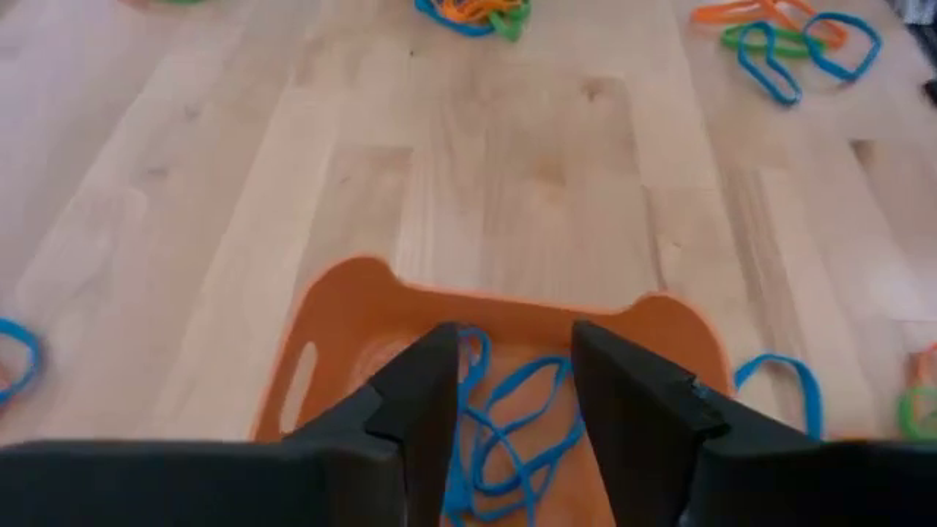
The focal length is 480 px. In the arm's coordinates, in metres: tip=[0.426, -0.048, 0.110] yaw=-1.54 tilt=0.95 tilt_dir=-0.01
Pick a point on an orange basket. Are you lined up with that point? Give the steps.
Orange basket: at (366, 314)
Where the gripper would land, going straight down: (484, 458)
Offset right in the picture ≈ -0.051 m
Offset up in the picture ≈ 0.054 m
Picture right, in the arm's axes = (cos(yaw), sin(yaw)) = (cos(-1.54), sin(-1.54)) = (0.031, -1.000)
Picture up, in the arm's axes = (-sin(yaw), cos(yaw)) = (1.000, 0.031)
Move = offset right * picture right + offset up * picture up = -0.051 * (0.031, -1.000) + 0.054 * (1.000, 0.031) = (0.052, 0.053) m
New position = tip + move = (0.426, -0.048) + (0.052, 0.053) = (0.478, 0.005) m
Distance to move = sqrt(0.052^2 + 0.053^2) = 0.074 m
Lined up (within 0.02 m)? 0.074 >= 0.02, so no
